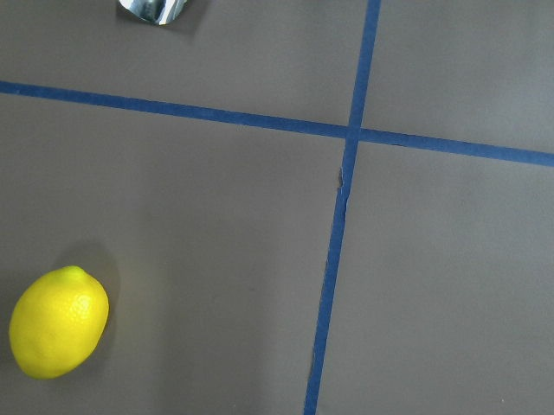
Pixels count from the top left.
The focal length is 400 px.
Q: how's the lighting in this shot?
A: it's fairly dim and muted, but everything is still easy to make out.
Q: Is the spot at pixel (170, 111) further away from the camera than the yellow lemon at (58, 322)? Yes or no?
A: Yes
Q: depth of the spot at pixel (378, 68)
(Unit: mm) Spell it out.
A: Three hundred twenty-one millimetres
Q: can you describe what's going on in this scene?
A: a yellow lemon sits on a plain grey surface toward the lower left. blue lines cross the surface and split it into sections, and part of a shiny silver object pokes in at the top edge. most of the surface is empty.
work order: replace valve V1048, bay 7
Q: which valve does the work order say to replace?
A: valve V1048
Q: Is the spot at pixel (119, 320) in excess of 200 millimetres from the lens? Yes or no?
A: Yes
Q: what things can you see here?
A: there's a yellow lemon, part of a shiny silvery object, and blue lines on a grey surface.
